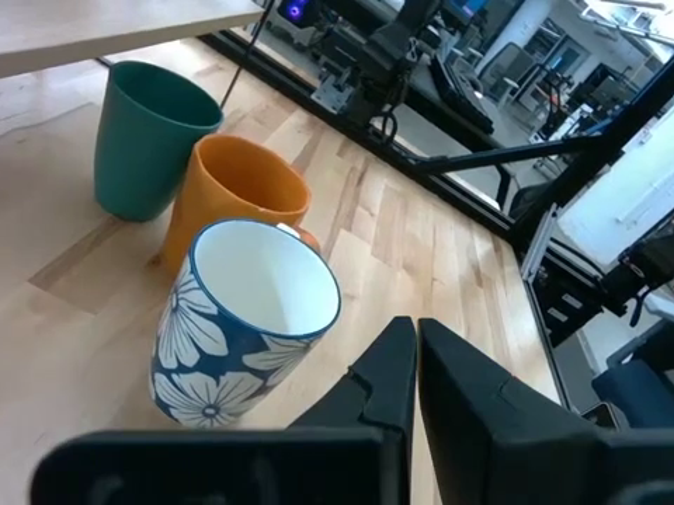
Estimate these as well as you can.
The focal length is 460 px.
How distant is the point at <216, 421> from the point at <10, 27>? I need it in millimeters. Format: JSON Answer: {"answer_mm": 214}
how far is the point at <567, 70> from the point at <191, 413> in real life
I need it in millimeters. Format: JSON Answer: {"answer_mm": 4574}
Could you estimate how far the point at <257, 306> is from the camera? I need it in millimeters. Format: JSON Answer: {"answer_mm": 224}
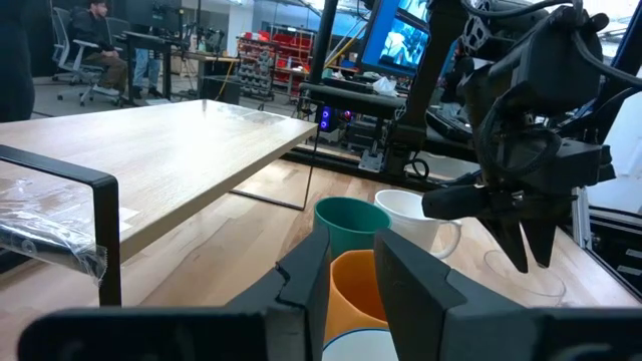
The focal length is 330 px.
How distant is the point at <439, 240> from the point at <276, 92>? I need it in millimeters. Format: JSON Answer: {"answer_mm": 3426}
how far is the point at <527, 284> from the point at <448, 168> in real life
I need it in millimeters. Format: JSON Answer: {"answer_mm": 451}
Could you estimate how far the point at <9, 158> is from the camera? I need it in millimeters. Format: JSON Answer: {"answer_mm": 153}
